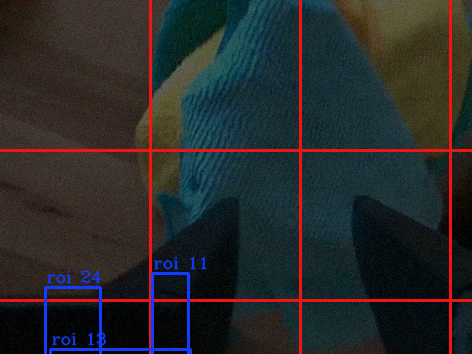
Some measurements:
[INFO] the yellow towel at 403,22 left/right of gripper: right
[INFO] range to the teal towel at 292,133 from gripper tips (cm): 4.9
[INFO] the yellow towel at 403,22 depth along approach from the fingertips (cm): 9.7
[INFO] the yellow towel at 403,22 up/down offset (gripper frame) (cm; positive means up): +4.4
